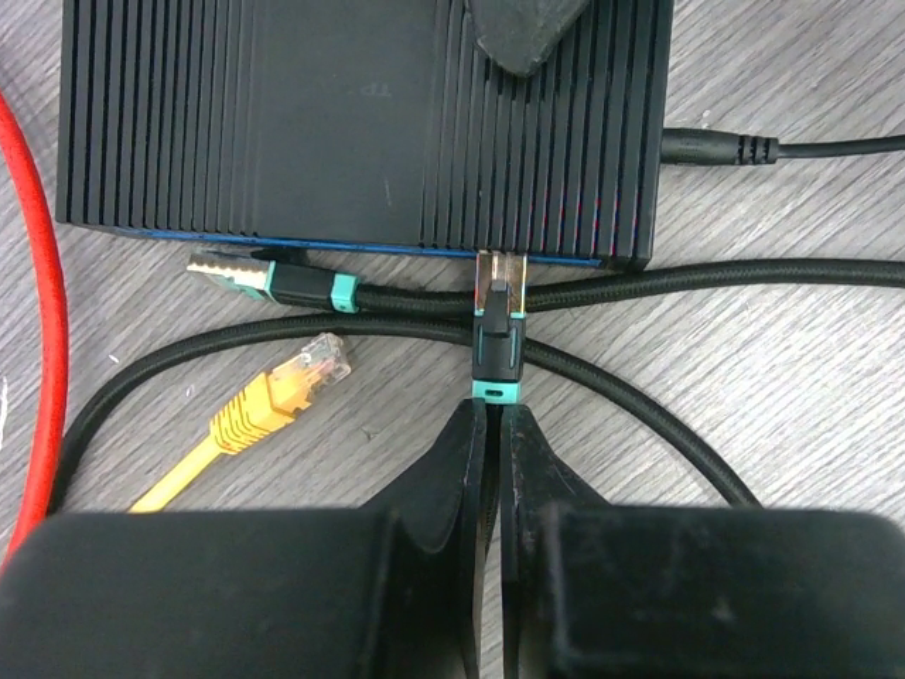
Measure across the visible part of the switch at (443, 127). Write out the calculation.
Actual size ≈ 13.6 cm
Endpoints: (60, 115), (662, 135)
Size in the image = sqrt((662 - 60)^2 + (135 - 115)^2) = 602 px
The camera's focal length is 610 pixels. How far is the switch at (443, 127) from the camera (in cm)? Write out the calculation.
Distance from the camera = focal length * actual size / size in the image = 610 * 13.6 / 602 = 13.8 cm
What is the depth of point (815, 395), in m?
0.151
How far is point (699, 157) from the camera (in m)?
0.138
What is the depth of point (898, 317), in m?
0.148
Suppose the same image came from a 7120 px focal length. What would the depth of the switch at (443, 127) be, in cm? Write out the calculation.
Distance from the camera = focal length * actual size / size in the image = 7120 * 13.6 / 602 = 160.9 cm
